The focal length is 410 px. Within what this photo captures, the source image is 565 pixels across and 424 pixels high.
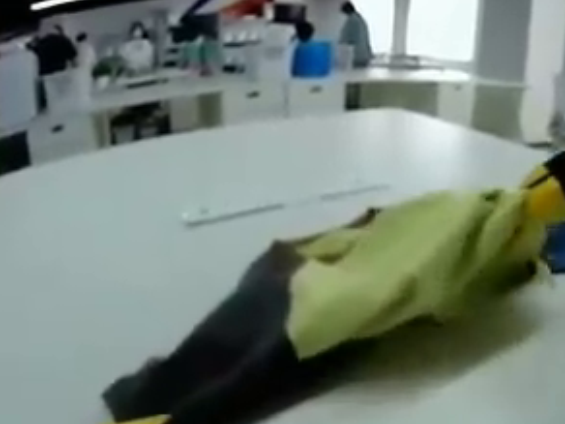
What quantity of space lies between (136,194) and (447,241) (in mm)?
520

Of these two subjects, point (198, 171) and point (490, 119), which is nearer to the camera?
point (198, 171)

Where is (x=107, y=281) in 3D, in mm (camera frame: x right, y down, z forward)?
(-186, 65, 397)

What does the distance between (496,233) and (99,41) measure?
628.7 cm

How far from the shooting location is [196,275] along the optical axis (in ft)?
1.291

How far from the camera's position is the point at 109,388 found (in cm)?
26.0

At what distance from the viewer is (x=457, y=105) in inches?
115.38

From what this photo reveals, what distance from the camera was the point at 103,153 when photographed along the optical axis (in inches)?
36.83

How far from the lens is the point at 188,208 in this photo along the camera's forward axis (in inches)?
21.99

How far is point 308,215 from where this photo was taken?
505 mm

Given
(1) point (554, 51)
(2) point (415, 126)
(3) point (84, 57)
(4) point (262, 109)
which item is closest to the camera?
(2) point (415, 126)

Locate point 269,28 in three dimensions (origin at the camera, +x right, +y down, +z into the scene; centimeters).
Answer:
(-14.3, -114.9, 243.2)

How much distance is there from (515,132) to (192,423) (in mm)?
3951

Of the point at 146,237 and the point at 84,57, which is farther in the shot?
the point at 84,57

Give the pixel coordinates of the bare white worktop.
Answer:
(24, 279)

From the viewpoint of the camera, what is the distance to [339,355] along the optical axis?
0.270 metres

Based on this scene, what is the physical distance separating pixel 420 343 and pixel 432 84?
2.926 metres

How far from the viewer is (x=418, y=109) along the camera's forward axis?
2.995 meters

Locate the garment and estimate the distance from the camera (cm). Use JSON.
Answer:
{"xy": [353, 291], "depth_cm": 26.1}
